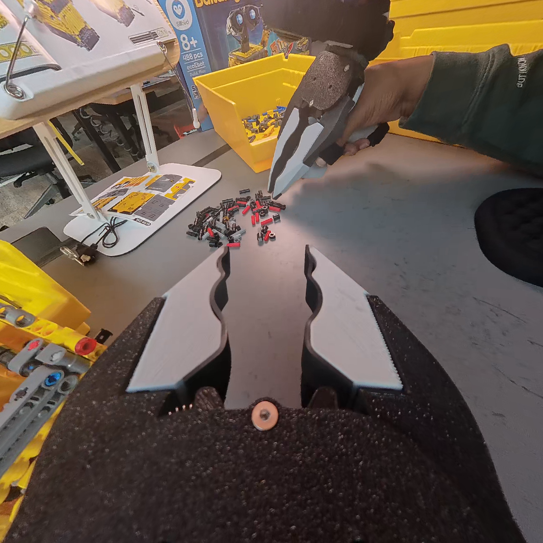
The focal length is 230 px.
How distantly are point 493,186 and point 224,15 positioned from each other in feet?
1.840

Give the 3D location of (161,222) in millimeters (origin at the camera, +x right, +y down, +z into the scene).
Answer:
(-156, -69, 324)

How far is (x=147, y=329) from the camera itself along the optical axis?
0.079 metres

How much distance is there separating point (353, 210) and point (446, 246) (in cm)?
10.5

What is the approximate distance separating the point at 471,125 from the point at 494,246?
0.428 ft

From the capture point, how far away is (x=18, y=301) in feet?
0.821

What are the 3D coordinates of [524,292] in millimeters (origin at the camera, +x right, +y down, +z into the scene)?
(206, 17, 185)

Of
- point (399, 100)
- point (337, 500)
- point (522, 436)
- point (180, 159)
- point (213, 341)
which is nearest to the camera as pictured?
point (337, 500)

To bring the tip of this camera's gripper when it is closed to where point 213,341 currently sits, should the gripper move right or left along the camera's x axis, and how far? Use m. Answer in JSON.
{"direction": "left", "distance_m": 0.019}

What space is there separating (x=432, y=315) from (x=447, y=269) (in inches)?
2.20

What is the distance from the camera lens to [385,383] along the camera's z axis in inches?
2.48

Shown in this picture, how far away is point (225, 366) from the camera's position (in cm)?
7.2

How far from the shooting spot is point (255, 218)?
301 mm

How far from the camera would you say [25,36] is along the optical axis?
0.614ft

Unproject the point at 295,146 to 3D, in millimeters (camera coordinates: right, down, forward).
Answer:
(30, -159, 289)

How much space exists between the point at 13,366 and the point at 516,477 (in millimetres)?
254

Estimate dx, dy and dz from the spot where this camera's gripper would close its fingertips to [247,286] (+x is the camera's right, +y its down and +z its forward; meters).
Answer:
(-0.024, 0.029, 0.080)

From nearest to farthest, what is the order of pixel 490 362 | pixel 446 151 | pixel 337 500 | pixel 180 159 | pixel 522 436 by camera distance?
1. pixel 337 500
2. pixel 522 436
3. pixel 490 362
4. pixel 446 151
5. pixel 180 159

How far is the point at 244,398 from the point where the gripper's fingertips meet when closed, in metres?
0.109

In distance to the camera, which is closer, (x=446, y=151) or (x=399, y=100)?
(x=399, y=100)

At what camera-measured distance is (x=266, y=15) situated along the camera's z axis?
0.601ft

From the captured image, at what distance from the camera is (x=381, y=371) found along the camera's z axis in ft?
0.217

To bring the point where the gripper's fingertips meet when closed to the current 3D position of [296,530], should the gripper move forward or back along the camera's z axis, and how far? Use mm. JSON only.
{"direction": "back", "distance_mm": 115}

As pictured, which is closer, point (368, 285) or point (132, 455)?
point (132, 455)

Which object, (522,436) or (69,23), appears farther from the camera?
(69,23)

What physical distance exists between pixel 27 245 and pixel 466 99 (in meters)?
0.588

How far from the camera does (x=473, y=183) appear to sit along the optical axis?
282 mm
